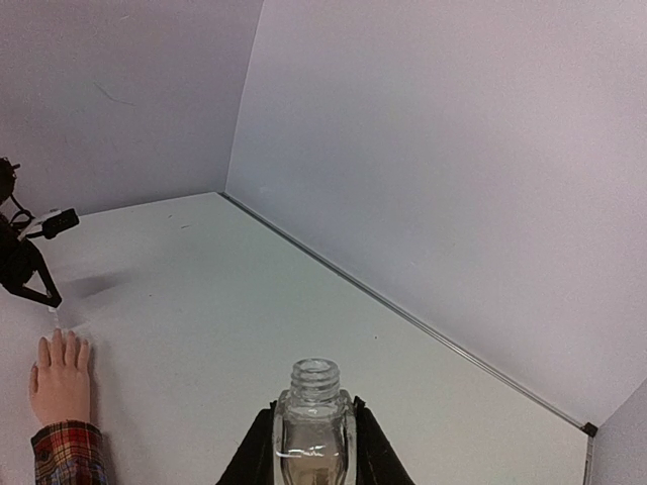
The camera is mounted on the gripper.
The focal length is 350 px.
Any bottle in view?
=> Yes.
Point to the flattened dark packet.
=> I don't see a flattened dark packet.
